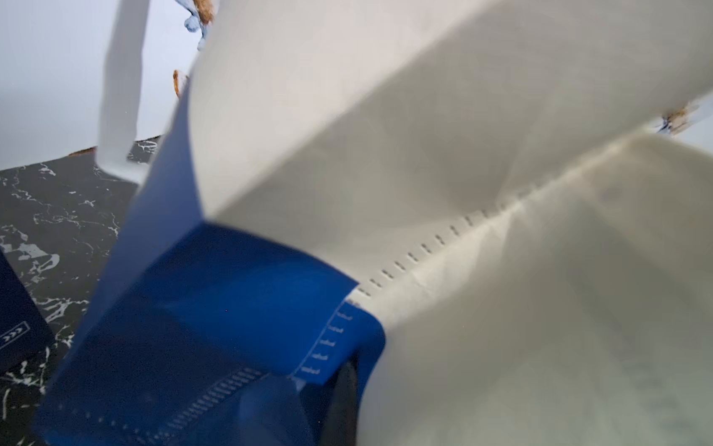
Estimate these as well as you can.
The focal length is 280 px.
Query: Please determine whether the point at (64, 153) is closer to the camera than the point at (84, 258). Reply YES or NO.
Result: NO
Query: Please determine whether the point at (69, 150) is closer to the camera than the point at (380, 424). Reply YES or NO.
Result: NO
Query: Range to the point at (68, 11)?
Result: 0.365 metres
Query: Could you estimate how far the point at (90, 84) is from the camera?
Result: 0.413 metres
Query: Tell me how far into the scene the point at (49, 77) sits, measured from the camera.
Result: 0.374 metres
